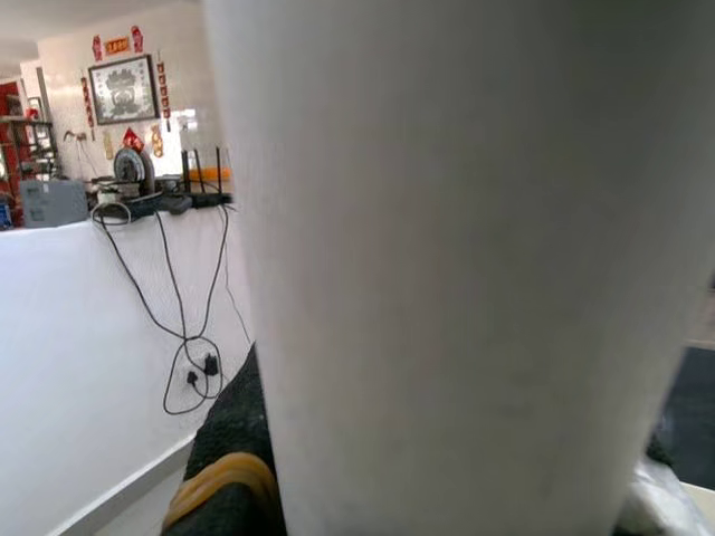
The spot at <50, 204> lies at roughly 102 cm from the camera.
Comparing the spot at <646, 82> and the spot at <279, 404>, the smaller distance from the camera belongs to the spot at <646, 82>.
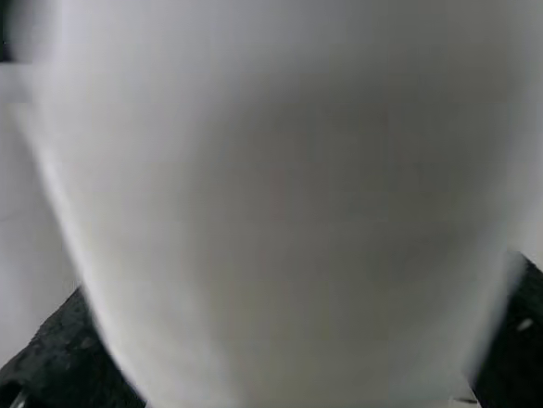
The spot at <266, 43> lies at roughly 10 cm from the camera.
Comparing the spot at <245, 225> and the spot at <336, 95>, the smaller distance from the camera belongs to the spot at <245, 225>.
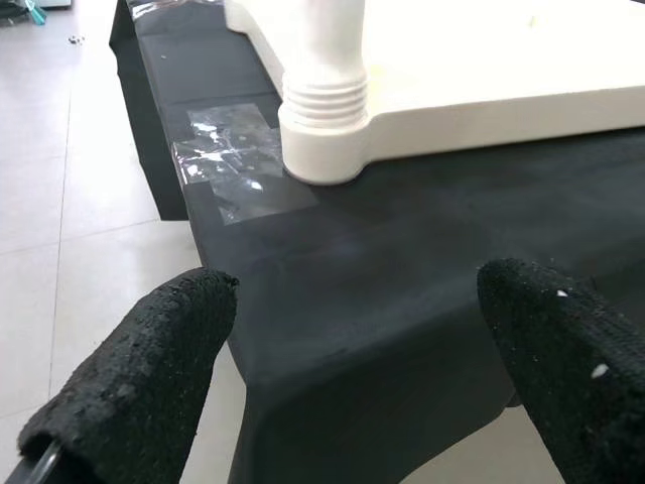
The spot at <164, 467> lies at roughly 7 cm from the camera.
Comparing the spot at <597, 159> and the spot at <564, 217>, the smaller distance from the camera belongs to the spot at <564, 217>.
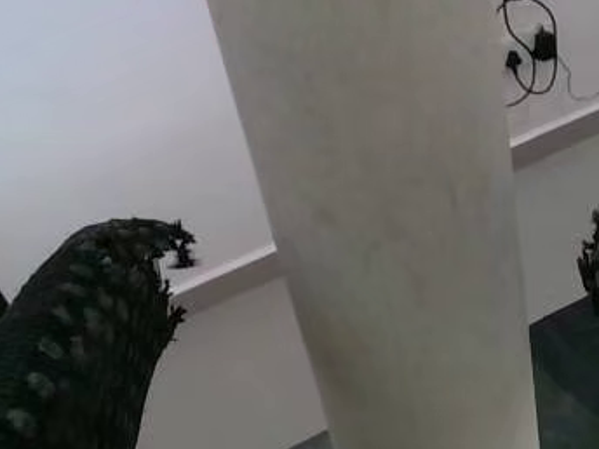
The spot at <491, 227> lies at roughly 7 cm from the camera.
